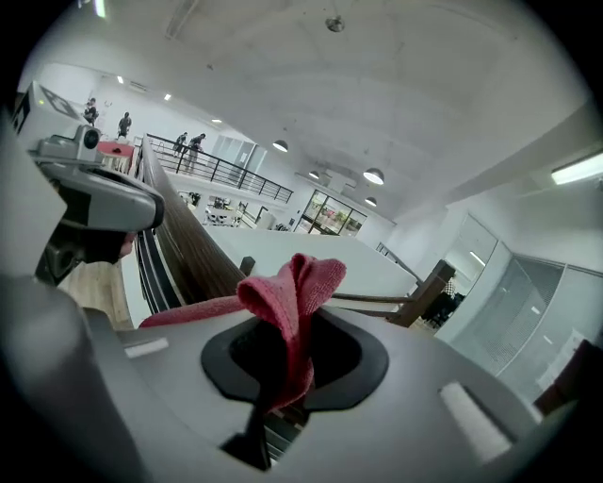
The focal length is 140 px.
### need distance point (338, 258) to point (328, 244)
(A) 0.1 metres
(B) 0.2 metres
B

### What depth does the camera see point (361, 226) at?
(A) 6.7 metres
(B) 4.5 metres
A

### How far does point (328, 244) lie from the point of view of this shot?
(A) 0.8 metres
(B) 1.5 metres
(C) 0.4 metres
B

### Camera distance of point (206, 201)?
(A) 4.4 metres
(B) 8.0 metres
A

### I need to know: is point (289, 141) over 2.1 metres from the camera?
(A) Yes
(B) No
A

